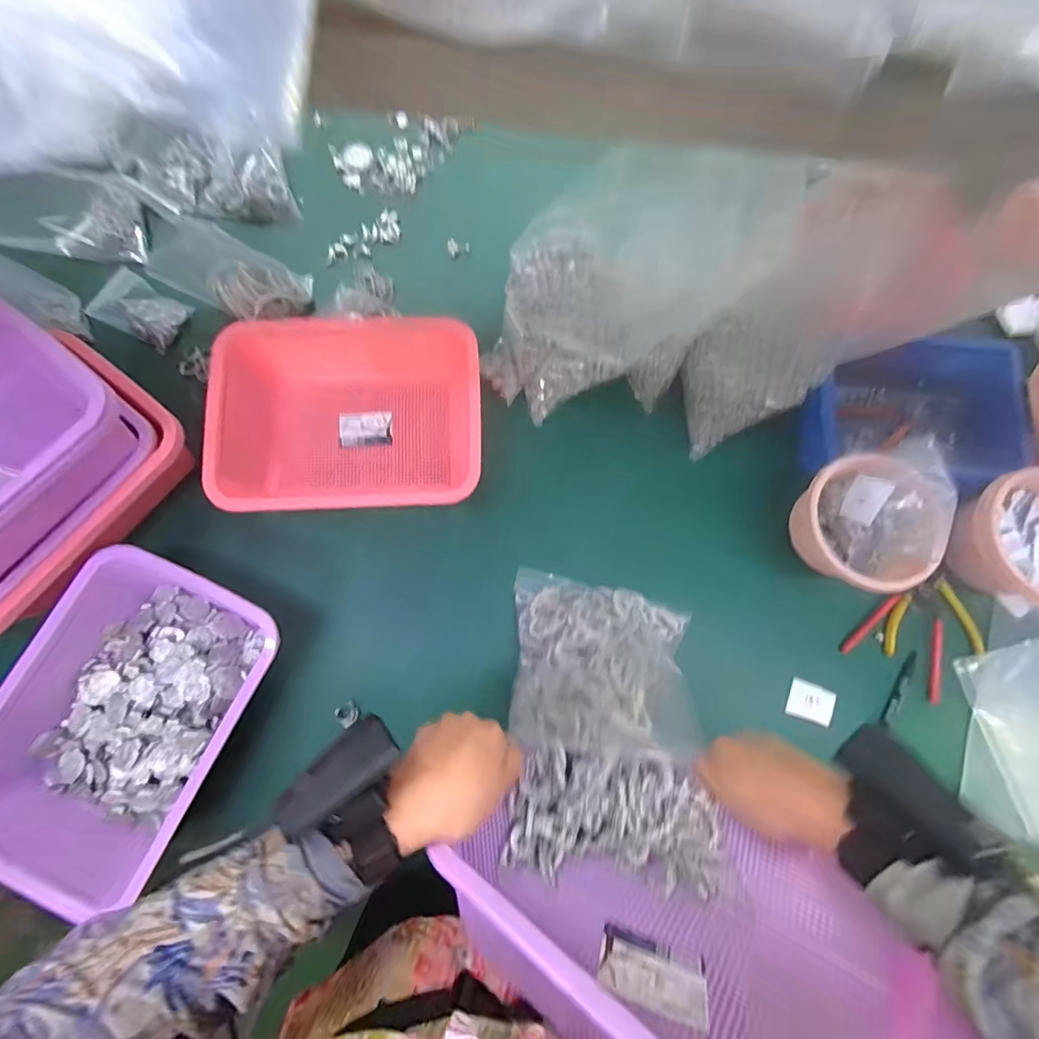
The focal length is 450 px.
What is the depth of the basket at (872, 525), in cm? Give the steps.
Opposite edges: (788, 517), (954, 517)
Actual size ≈ 19.5 cm
Size in pixels = 954 − 788 = 166 px
Distance from the camera = focal length × actual size ÷ size in pixels = 450 × 19.5 ÷ 166 = 52.9 cm
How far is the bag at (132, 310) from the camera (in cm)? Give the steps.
Opposite edges: (101, 288), (178, 336)
Actual size ≈ 12.0 cm
Size in pixels = √((178 − 101)² + (336 − 288)²) = 91 px
Distance from the camera = focal length × actual size ÷ size in pixels = 450 × 12.0 ÷ 91 = 59.3 cm
